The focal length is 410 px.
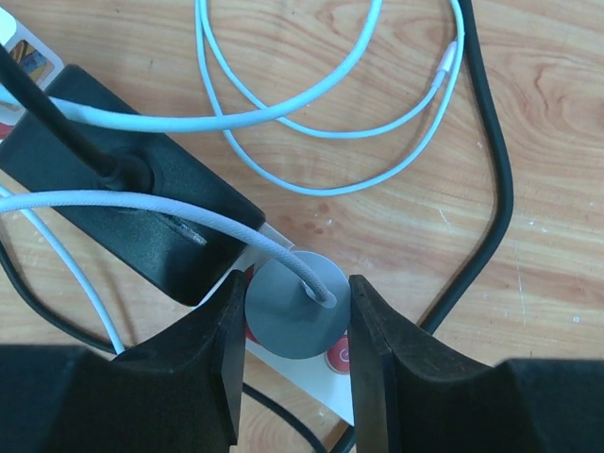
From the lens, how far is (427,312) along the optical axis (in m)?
0.201

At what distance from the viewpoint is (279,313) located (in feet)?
0.405

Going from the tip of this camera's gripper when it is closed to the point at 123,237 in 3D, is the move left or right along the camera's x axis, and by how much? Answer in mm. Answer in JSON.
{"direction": "left", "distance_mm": 47}

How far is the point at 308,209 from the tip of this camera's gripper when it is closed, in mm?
54

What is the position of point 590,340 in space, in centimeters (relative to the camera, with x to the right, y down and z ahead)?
(15.1, 6.0, 20.9)

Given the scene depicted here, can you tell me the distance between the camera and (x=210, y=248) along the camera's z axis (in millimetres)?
110

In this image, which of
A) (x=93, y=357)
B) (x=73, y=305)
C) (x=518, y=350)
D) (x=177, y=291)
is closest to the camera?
(x=93, y=357)

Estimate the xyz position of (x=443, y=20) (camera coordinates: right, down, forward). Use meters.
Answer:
(0.070, -0.102, 0.201)

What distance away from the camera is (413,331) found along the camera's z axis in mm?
93

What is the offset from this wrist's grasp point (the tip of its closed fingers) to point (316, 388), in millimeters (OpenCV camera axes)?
(6, 48, 20)

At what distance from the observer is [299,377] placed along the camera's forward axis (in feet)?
0.549

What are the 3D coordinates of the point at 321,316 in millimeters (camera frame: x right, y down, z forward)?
(6, 28, 125)

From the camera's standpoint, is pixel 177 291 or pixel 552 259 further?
pixel 552 259

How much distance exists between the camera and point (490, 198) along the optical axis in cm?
20.4

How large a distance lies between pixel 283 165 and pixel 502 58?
125 mm

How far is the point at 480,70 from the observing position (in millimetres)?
198

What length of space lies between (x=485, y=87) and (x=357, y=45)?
0.225 feet

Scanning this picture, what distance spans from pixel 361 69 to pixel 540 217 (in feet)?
0.387

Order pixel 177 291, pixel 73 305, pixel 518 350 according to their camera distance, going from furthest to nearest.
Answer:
1. pixel 518 350
2. pixel 73 305
3. pixel 177 291

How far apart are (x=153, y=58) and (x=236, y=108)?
44 millimetres

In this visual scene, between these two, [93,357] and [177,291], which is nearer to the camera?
[93,357]

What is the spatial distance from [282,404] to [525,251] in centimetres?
14.3

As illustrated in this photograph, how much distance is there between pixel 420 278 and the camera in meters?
0.200

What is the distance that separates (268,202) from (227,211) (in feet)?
0.274

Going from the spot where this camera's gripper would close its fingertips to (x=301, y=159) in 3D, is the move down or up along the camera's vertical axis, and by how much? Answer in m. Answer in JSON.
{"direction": "up", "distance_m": 0.052}

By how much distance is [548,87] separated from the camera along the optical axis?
0.207 m

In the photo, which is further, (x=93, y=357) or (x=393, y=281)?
(x=393, y=281)
